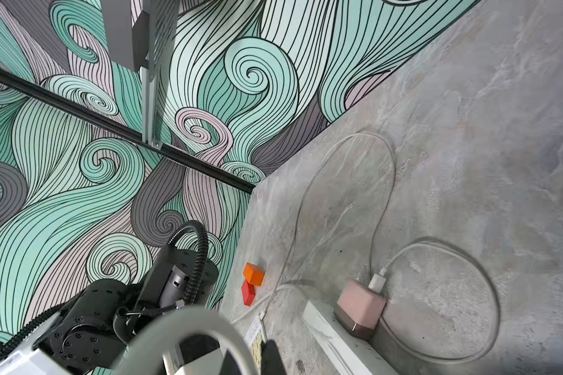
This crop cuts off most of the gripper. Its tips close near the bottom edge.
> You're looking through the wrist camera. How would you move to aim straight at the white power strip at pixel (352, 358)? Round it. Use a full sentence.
In the plane perpendicular to the gripper's axis, the tool must move to align with the white power strip at pixel (352, 358) by 9 cm to the right and 13 cm down.
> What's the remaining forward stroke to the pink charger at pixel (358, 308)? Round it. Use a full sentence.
The fingertips would draw even with the pink charger at pixel (358, 308) after a forward move of 13 cm.
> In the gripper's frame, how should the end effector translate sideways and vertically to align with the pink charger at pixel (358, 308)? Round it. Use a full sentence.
To center the pink charger at pixel (358, 308) on the tool axis, the gripper moves 11 cm to the right and 12 cm down.
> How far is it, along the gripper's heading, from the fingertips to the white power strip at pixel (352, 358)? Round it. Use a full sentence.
The forward offset of the white power strip at pixel (352, 358) from the gripper's fingertips along the gripper's pointing direction is 9 cm.
